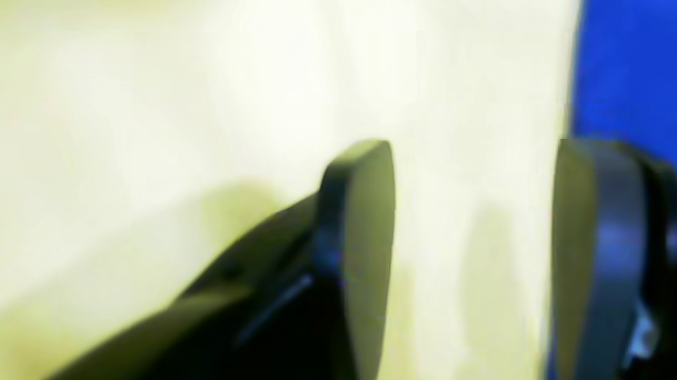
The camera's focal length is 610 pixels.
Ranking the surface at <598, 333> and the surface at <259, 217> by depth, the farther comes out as the surface at <259, 217>.
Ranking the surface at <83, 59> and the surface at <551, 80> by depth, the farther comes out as the surface at <551, 80>.
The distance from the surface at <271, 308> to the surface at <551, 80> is 14.0cm.
